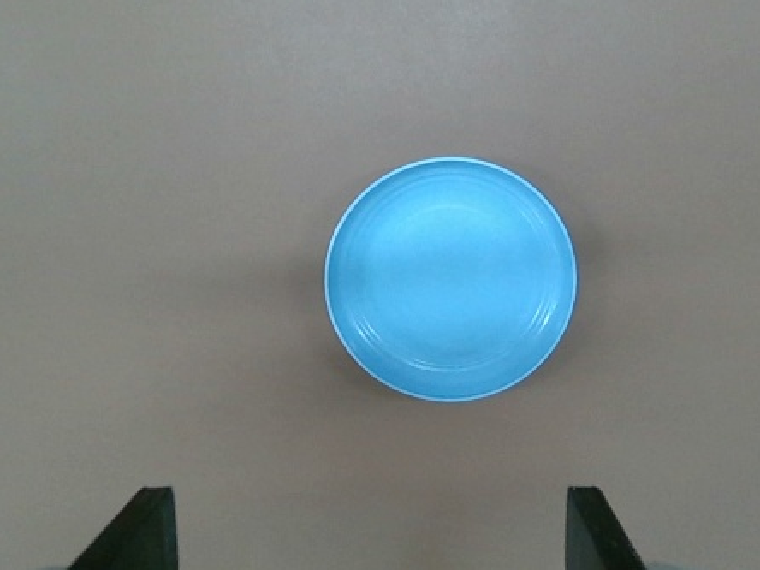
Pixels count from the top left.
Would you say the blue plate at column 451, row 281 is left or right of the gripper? Right
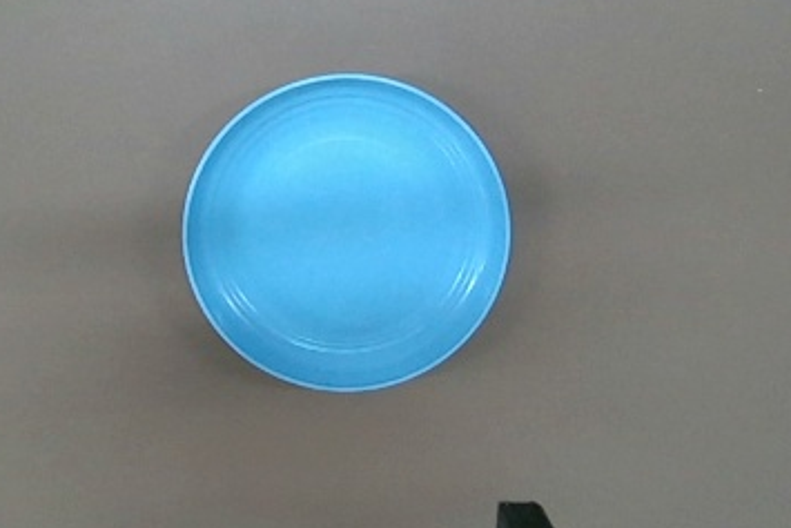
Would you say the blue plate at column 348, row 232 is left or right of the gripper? Right
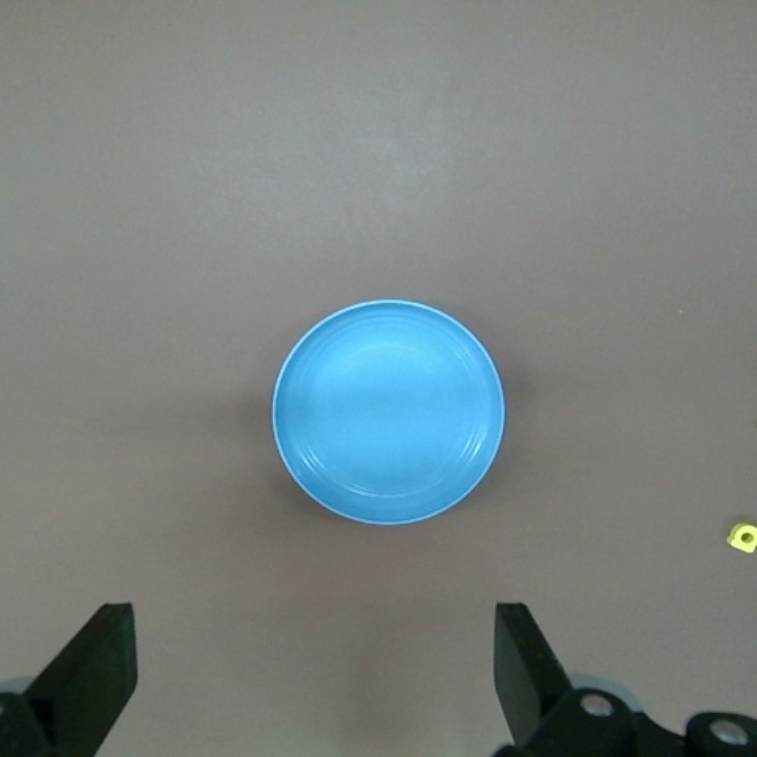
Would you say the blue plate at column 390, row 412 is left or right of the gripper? Right
